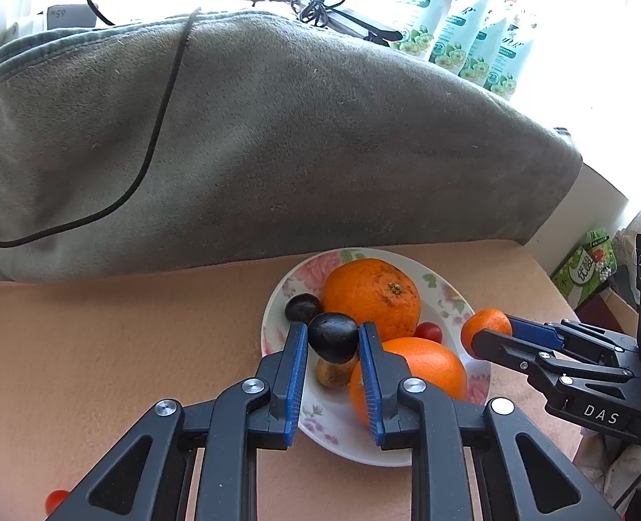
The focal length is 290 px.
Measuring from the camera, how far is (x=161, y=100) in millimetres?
126

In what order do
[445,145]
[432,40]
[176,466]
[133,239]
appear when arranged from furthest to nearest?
[432,40]
[445,145]
[133,239]
[176,466]

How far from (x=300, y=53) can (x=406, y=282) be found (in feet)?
0.540

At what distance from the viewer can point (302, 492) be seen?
13.5cm

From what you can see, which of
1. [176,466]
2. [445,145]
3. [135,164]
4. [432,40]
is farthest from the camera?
[432,40]

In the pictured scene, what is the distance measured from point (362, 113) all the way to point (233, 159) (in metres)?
0.084

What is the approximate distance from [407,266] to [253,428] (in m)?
0.214

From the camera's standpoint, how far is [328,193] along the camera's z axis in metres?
0.202

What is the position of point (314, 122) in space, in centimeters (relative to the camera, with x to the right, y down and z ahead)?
(-0.4, -8.0, 15.5)

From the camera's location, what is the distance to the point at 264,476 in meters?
0.139

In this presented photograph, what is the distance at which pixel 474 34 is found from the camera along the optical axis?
28.2 cm

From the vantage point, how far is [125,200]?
0.128 metres

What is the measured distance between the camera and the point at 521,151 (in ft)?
0.773

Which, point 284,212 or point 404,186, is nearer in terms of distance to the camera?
point 284,212

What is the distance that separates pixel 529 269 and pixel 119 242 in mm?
481

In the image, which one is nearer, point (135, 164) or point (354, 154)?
point (135, 164)

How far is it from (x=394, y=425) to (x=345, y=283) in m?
0.127

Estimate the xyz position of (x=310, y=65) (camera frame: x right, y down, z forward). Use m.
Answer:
(-0.007, -0.109, 0.136)

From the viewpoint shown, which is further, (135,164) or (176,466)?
(135,164)

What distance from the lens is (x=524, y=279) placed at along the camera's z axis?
0.327 m

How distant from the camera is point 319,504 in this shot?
131 millimetres

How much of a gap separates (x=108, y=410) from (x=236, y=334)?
11.4 centimetres

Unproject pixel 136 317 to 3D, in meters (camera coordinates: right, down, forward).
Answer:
(-0.141, 0.044, 0.187)
